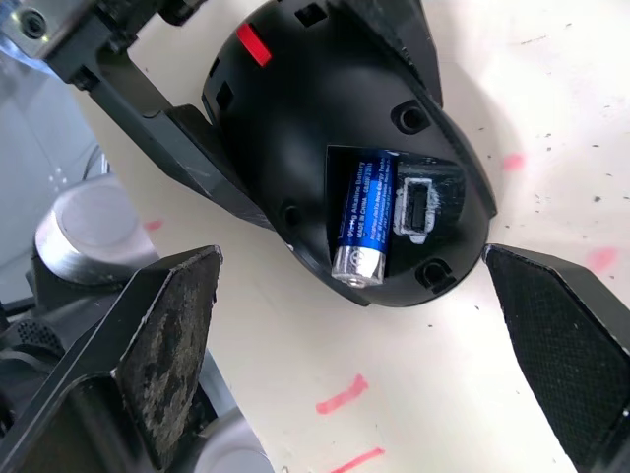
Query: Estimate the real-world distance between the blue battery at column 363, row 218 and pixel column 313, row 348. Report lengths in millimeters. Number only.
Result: 60
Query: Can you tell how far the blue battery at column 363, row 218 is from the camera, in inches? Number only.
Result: 4.6
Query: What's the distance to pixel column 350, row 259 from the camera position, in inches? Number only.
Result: 4.6
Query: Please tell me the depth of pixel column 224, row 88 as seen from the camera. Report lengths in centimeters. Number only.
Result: 13.2
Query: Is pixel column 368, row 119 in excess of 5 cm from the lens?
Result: yes
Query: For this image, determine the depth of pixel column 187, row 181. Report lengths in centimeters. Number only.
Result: 12.2
